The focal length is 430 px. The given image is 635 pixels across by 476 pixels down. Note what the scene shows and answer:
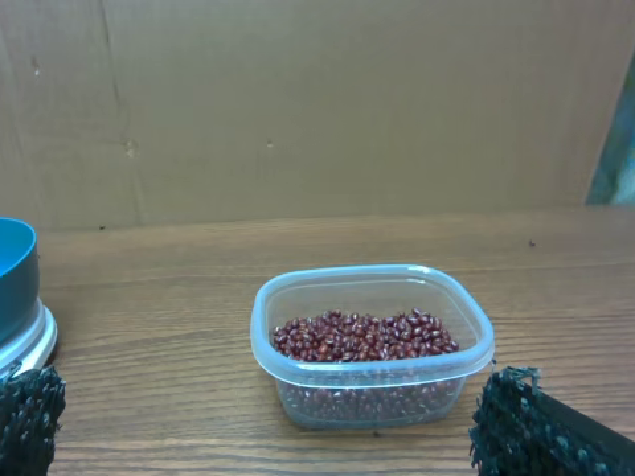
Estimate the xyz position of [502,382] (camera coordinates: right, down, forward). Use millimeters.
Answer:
(38, 30, 94)

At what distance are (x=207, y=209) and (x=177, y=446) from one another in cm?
38.0

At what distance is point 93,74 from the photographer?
0.52m

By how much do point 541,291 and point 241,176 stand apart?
0.39 metres

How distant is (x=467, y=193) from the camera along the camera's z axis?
2.126ft

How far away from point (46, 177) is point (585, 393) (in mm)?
650

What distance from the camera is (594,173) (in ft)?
2.16

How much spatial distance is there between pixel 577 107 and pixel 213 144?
1.615 feet

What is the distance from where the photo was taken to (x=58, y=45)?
19.47 inches

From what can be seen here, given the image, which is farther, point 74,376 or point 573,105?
point 573,105

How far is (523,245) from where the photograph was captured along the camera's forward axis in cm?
55.7

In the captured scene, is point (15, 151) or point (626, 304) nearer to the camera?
point (626, 304)

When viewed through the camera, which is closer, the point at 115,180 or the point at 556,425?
the point at 556,425

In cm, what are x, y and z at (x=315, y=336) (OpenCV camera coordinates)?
(-0.2, 7.4, 32.6)

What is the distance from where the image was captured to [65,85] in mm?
516

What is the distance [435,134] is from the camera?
23.72 inches

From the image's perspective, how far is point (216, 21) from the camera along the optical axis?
0.51 metres
